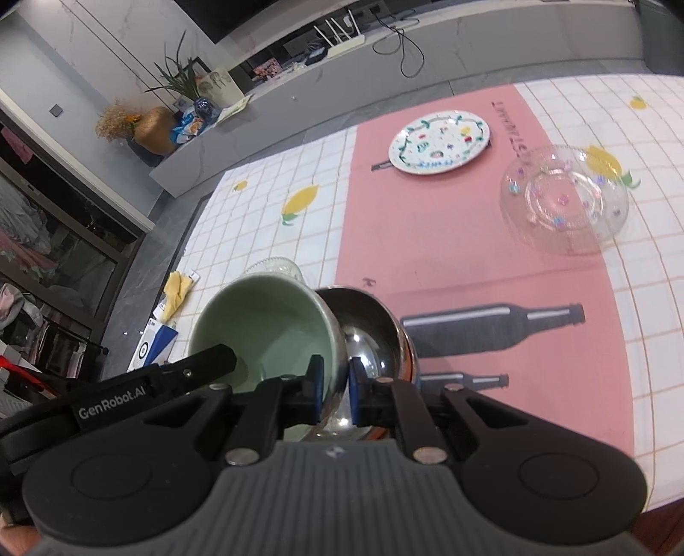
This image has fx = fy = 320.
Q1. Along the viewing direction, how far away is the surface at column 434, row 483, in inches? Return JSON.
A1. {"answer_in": 1.9}

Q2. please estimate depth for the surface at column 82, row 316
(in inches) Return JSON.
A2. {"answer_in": 65.3}

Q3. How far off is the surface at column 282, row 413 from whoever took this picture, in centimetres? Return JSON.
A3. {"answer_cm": 8.5}

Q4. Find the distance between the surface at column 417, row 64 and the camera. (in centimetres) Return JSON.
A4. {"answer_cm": 112.4}

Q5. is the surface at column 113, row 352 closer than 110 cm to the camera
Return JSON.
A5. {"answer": false}

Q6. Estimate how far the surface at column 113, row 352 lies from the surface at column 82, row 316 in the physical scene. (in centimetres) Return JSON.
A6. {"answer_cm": 43.6}

